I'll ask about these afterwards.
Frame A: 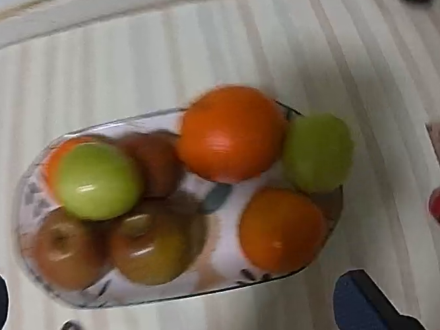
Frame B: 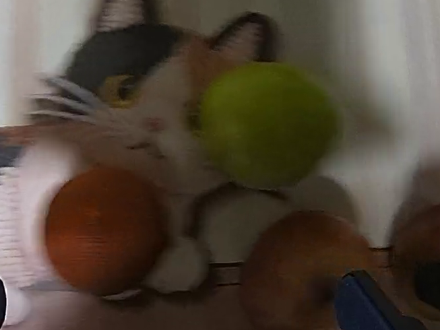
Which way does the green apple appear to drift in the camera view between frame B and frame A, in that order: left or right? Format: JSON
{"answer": "left"}
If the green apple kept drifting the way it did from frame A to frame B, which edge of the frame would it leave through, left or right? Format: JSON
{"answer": "right"}
